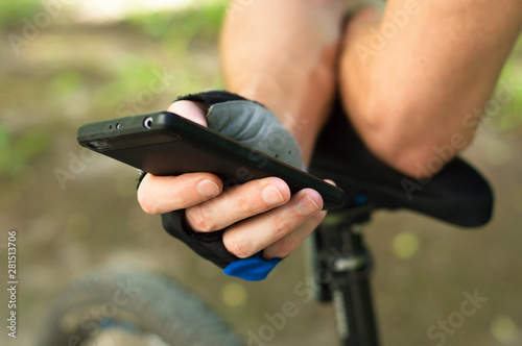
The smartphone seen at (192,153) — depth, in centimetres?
34.3

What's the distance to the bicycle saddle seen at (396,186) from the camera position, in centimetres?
48.7

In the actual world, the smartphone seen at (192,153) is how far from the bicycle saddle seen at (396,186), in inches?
7.6

